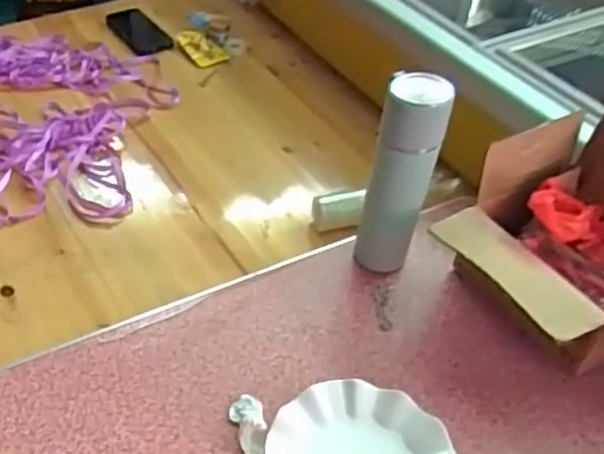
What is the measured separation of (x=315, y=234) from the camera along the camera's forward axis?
37.91 inches

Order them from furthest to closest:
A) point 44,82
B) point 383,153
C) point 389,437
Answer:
point 44,82, point 383,153, point 389,437

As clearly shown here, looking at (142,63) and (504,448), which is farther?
(142,63)

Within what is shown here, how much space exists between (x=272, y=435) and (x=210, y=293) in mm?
221

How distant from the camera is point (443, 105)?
724mm

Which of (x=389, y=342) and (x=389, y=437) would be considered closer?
(x=389, y=437)

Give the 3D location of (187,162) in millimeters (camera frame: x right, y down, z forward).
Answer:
(-189, -104, 1103)

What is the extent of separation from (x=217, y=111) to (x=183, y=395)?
1.970ft

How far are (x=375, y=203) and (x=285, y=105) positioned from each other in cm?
42.9

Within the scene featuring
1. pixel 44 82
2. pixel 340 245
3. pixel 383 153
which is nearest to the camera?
pixel 383 153

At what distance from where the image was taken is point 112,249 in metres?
0.933

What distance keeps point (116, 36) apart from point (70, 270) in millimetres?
652

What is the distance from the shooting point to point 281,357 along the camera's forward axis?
0.768 m

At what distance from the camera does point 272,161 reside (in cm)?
110.4

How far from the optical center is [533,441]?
71.3 centimetres

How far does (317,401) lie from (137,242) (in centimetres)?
38.5

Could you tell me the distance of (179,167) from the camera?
3.572 ft

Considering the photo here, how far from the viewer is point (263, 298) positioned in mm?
834

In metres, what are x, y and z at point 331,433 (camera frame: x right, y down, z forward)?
(0.030, 0.216, 0.692)

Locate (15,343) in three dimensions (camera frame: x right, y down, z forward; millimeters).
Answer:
(-357, 144, 783)

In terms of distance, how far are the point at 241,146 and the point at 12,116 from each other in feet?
1.323

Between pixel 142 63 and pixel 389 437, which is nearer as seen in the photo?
pixel 389 437

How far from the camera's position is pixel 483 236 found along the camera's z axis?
2.548 feet
